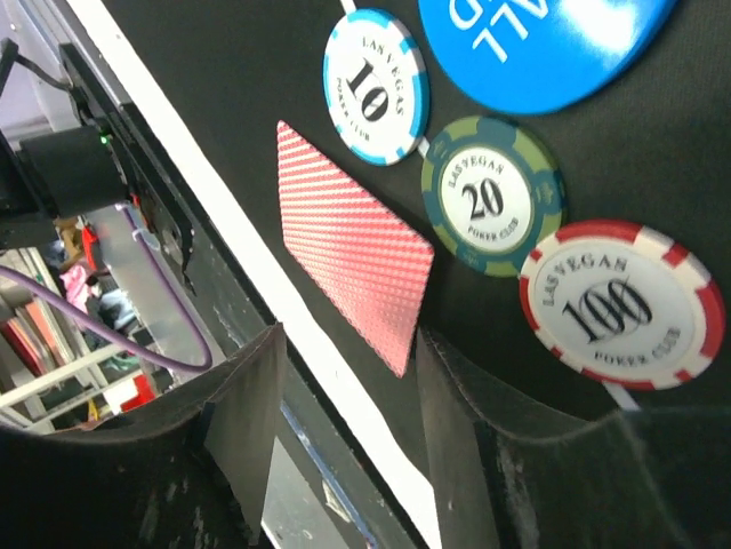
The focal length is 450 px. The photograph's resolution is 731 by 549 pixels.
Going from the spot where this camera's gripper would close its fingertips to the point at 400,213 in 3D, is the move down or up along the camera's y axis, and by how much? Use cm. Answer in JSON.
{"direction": "up", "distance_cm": 3.9}

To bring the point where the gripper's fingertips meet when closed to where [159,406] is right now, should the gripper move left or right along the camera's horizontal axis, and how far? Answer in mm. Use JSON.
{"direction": "left", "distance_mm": 34}

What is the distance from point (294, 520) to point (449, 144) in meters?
0.503

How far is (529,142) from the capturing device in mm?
94

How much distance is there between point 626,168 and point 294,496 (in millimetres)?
445

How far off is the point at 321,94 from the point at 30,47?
0.521 m

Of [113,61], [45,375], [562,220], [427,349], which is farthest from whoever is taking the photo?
[45,375]

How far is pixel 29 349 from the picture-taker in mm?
1752

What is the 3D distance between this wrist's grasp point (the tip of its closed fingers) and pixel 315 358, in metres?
0.101

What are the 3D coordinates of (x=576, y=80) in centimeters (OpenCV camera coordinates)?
(3.7, -3.5, 7.9)

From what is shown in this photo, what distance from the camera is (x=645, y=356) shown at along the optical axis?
9.3 cm

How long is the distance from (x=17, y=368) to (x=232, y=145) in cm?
217.0

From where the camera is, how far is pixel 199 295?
375 millimetres

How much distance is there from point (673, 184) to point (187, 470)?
0.094m

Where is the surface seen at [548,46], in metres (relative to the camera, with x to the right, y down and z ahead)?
(0.032, -0.042, 0.080)

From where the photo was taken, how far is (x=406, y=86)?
4.43 inches

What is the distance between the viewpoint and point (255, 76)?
6.62 inches

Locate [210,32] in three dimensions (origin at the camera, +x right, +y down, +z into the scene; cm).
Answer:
(-6.4, -9.9, 18.0)

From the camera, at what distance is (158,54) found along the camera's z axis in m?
0.229

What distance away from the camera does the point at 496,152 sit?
0.331ft

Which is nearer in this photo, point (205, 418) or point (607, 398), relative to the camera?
point (205, 418)

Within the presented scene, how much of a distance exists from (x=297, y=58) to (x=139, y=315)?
2.350 ft

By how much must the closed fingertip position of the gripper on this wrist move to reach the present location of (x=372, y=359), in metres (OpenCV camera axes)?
(0.007, 0.016, 0.046)

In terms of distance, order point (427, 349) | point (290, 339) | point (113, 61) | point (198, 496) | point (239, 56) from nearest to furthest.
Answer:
point (198, 496), point (427, 349), point (239, 56), point (290, 339), point (113, 61)

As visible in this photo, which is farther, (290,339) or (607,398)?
(290,339)

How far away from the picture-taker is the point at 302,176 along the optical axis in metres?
0.170

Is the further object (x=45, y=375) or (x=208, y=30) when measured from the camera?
(x=45, y=375)
